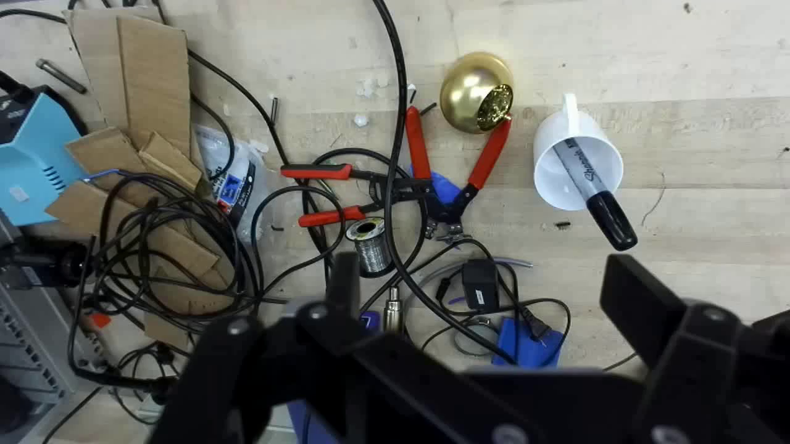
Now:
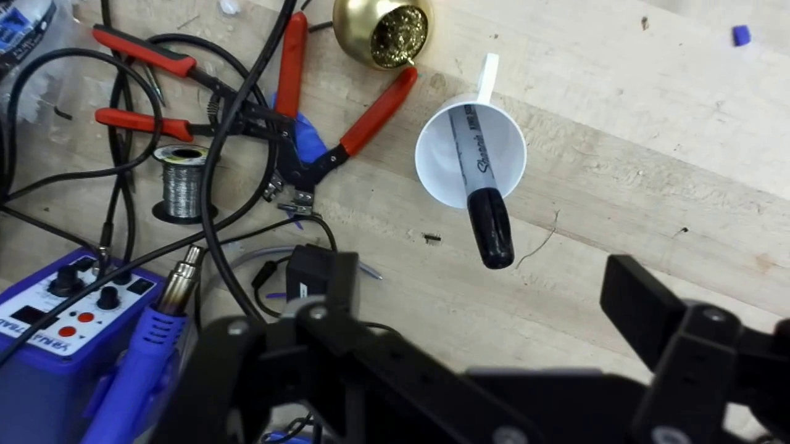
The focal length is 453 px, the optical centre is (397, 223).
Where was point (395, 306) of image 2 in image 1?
[550, 282]
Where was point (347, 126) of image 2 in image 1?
[470, 169]
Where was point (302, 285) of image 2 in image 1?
[477, 290]
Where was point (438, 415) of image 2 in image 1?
on the gripper
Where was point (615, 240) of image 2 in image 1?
[723, 177]
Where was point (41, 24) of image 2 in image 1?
[248, 179]
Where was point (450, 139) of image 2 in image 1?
[554, 154]
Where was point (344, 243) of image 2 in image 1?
[495, 249]
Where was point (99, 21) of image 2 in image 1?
[280, 162]
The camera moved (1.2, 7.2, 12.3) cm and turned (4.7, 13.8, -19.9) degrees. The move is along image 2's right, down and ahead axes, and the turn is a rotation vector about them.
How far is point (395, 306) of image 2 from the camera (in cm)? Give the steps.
Same point in image 1: (550, 282)
Lens distortion: small
Without the rotation = (550, 282) rotated by (-4.7, -13.8, 19.9) degrees = (405, 345)
Disparity in y = 345 - 306 = 39 px
Pixels from centre = 345 - 223 = 122 px
Depth = (focal length * move down - pixels from centre * move ahead) / disparity = (453 * 7.2 - 122 * 12.3) / 39 = (3261.6 - 1500.6) / 39 = 1761 / 39 = 45.2 cm
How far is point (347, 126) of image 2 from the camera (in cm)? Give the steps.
Same point in image 1: (470, 169)
Lens distortion: small
Without the rotation = (470, 169) rotated by (-4.7, -13.8, 19.9) degrees = (370, 215)
Disparity in y = 215 - 126 = 89 px
Pixels from centre = 215 - 223 = -8 px
Depth = (focal length * move down - pixels from centre * move ahead) / disparity = (453 * 7.2 - (-8) * 12.3) / 89 = (3261.6 - (-98.4)) / 89 = 3360 / 89 = 37.8 cm
